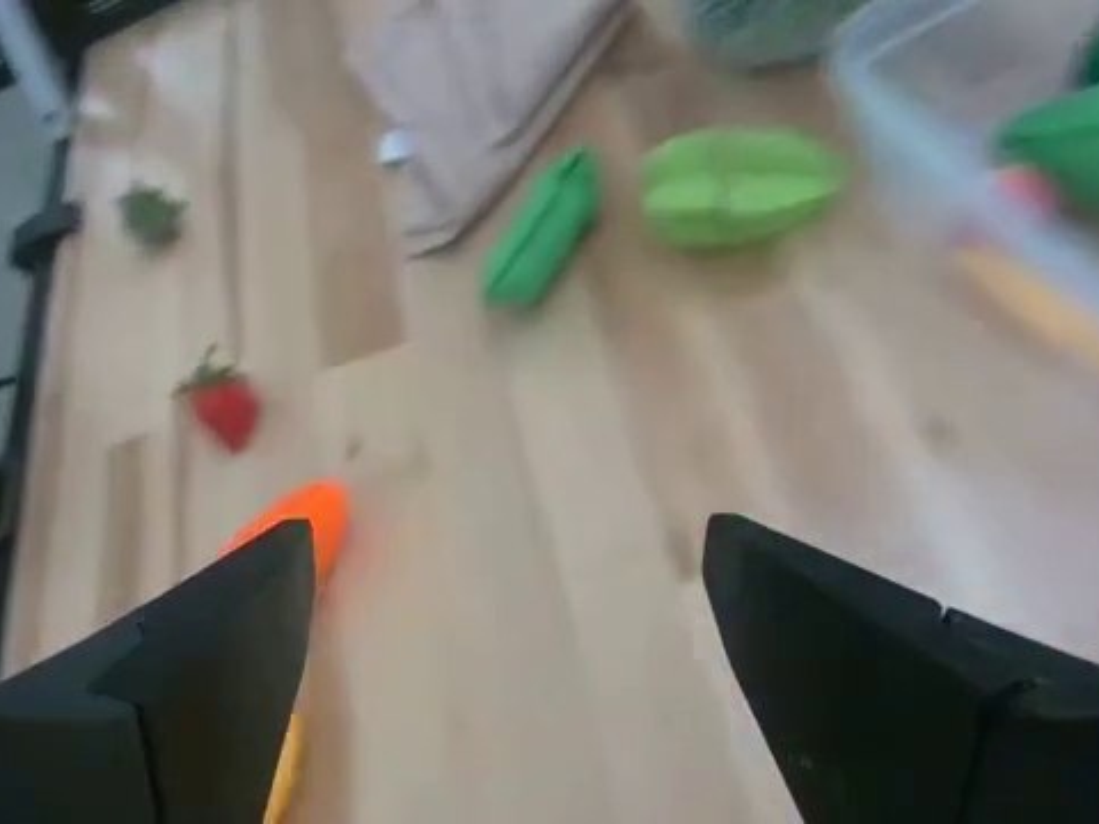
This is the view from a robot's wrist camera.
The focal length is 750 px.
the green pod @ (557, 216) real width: 3.0cm
